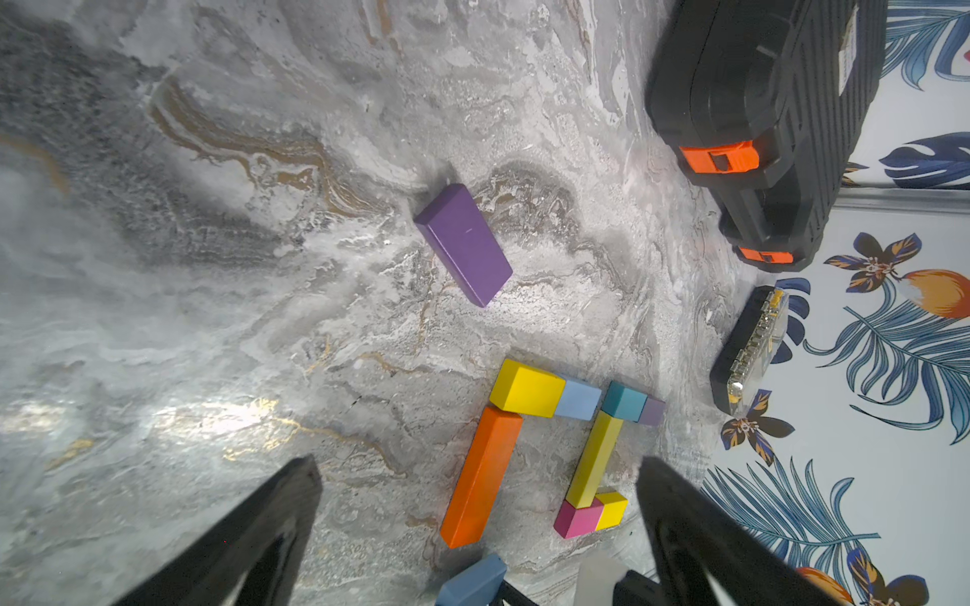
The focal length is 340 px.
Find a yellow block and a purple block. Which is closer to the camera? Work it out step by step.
Yellow block: pixel (527, 392), depth ≈ 23.6 cm
Purple block: pixel (452, 225), depth ≈ 17.0 cm
Comparison: 17.0 < 23.6
Closer to the camera: purple block
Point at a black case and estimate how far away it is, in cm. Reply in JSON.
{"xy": [745, 66], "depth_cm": 21.2}
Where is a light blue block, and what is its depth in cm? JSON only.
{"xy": [473, 586], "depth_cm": 24.5}
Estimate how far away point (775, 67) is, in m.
0.211
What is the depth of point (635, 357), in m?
0.360
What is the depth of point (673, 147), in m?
0.308
